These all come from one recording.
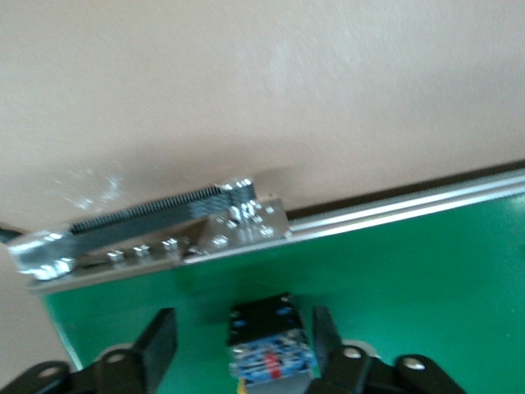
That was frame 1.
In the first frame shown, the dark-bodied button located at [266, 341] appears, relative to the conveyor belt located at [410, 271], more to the left.
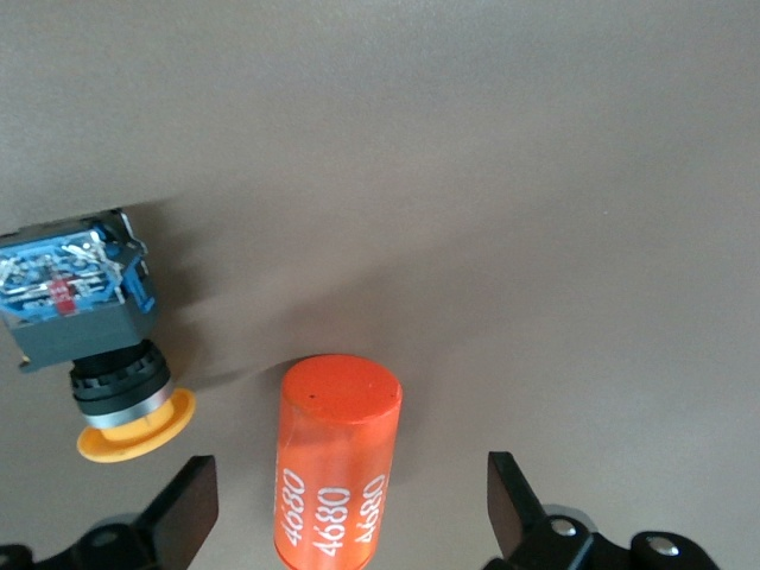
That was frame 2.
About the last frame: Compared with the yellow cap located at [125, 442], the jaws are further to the right in the image.
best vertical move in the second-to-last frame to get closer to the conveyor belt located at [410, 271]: up
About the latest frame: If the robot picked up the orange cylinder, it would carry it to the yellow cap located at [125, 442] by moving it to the left in the frame.
